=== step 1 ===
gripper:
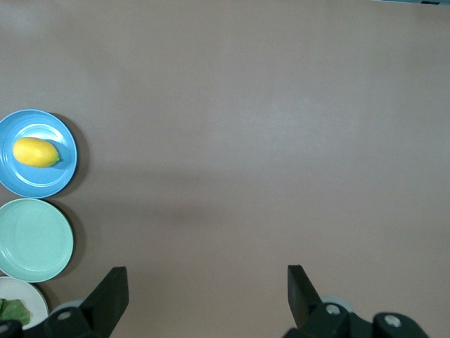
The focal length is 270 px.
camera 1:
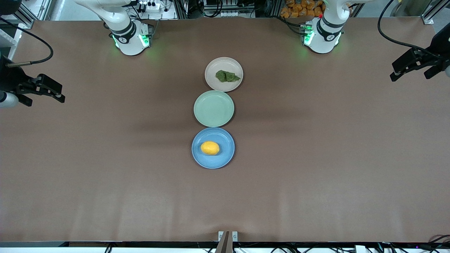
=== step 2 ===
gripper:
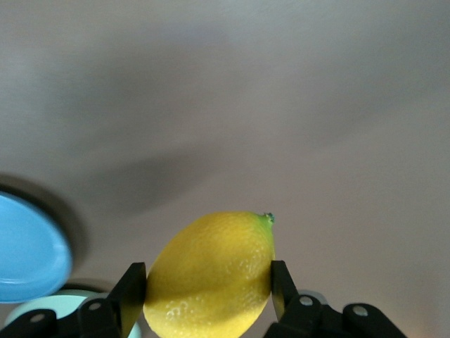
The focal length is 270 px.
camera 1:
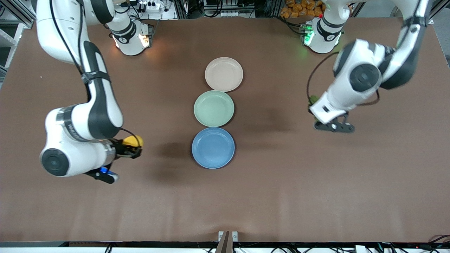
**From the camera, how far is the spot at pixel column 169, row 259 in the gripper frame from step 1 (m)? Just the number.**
0.634

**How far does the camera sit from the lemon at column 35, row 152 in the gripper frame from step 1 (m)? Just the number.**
0.563

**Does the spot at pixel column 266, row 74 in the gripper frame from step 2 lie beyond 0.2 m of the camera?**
yes

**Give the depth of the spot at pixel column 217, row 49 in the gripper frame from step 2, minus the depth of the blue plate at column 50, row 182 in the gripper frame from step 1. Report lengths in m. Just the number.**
-0.342

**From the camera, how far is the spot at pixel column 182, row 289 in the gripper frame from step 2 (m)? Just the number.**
0.136

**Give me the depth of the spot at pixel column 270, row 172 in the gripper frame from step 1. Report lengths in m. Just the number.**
0.608

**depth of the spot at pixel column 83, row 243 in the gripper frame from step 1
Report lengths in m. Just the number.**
0.638

